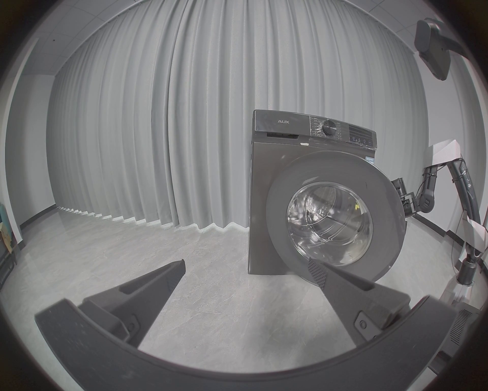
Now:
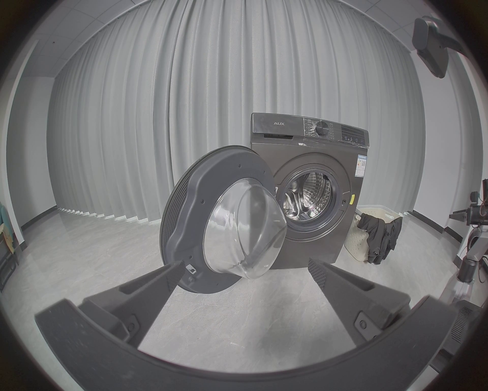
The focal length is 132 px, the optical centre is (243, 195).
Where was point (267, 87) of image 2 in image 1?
[269, 85]
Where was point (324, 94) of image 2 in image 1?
[328, 94]
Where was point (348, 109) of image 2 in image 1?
[353, 109]
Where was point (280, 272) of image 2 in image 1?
[282, 278]
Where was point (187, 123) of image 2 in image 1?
[186, 122]
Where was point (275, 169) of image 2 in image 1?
[278, 171]
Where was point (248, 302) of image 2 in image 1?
[248, 309]
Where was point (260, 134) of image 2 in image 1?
[263, 132]
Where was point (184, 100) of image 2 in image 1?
[184, 97]
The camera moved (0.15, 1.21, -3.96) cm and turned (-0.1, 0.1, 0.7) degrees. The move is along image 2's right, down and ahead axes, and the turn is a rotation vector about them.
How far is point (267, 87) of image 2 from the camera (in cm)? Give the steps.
In image 1: (269, 85)
Lens distortion: too large to triangulate
Estimated depth: about 83.1 cm
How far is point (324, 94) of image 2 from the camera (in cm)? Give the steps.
In image 1: (328, 94)
Lens distortion: too large to triangulate
Estimated depth: about 87.6 cm
